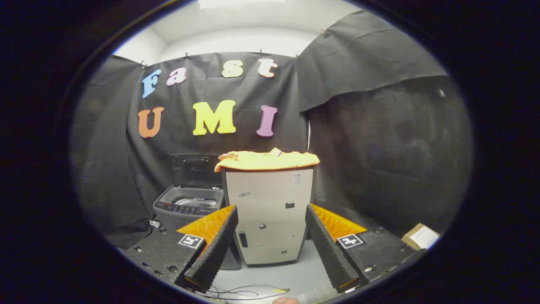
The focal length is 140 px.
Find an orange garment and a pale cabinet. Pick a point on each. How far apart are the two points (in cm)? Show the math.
Orange garment: pixel (266, 161), depth ≈ 53.4 cm
Pale cabinet: pixel (270, 215), depth ≈ 54.7 cm
Difference in the image plane ≈ 28.3 cm
Depth difference = 54.7 − 53.4 = 1.3 cm
Straight-line distance = √(difference in the image plane² + depth difference²) = √(28.3² + 1.3²) = 28.3 cm
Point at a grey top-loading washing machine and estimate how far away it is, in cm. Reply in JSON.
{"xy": [187, 207], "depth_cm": 51.9}
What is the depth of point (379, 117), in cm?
45.1
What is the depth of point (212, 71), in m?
0.901
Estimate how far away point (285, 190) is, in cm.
53.5
